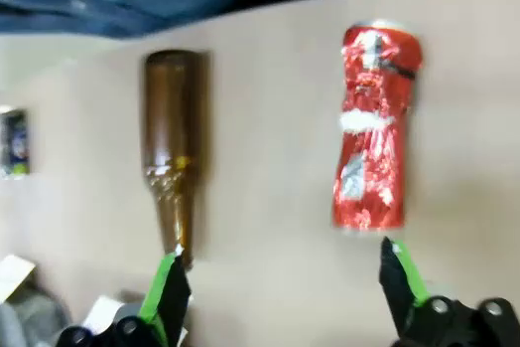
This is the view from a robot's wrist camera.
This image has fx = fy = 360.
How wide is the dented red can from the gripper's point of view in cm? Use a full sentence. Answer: The true width of the dented red can is 4 centimetres.
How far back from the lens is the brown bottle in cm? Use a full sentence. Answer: From the viewpoint of this photo, the brown bottle is 29 centimetres away.
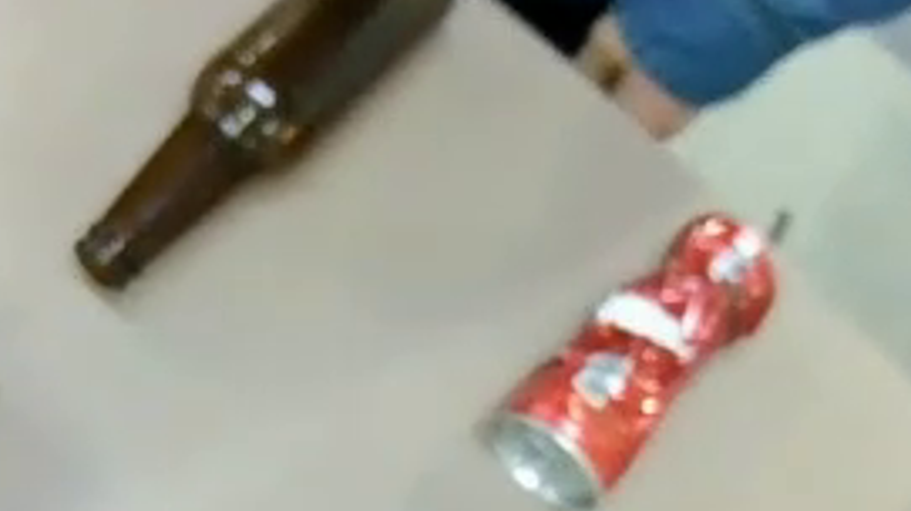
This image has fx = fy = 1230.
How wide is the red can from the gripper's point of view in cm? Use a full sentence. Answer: The true width of the red can is 5 centimetres.
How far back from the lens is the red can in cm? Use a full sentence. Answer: From the viewpoint of this photo, the red can is 45 centimetres away.
